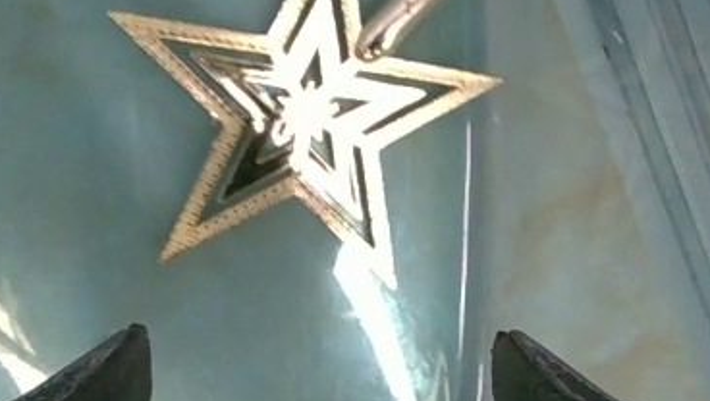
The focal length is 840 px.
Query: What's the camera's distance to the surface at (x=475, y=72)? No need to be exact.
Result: Its depth is about 22 centimeters.
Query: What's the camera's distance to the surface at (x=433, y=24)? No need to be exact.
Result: Its depth is about 21 centimeters.
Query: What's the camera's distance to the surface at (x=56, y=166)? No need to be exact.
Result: Its depth is about 20 centimeters.
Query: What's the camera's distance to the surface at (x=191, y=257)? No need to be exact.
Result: Its depth is about 21 centimeters.
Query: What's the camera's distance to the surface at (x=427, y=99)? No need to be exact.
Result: Its depth is about 22 centimeters.
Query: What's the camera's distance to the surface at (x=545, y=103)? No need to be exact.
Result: Its depth is about 22 centimeters.
